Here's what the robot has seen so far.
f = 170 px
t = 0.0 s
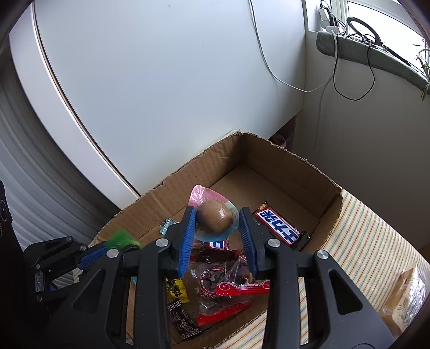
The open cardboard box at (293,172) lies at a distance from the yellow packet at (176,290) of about 198 millimeters.
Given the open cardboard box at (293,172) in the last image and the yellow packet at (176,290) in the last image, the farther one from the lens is the open cardboard box.
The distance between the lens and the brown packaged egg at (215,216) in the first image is 113 millimeters.
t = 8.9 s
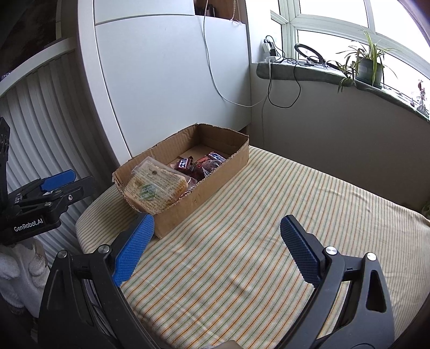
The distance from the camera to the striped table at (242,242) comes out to 229 millimeters.
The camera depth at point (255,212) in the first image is 182 millimeters.
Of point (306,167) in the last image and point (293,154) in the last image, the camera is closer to point (306,167) in the last image.
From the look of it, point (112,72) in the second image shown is 268 millimeters from the camera.
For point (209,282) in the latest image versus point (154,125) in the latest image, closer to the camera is point (209,282) in the latest image.
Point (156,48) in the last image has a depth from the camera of 321 millimeters.
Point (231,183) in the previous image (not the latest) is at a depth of 243 millimeters.
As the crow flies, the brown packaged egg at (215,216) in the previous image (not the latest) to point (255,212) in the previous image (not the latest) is 84 millimeters.
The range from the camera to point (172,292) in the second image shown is 173 millimeters.
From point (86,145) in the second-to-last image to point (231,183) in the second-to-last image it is 211 millimeters.
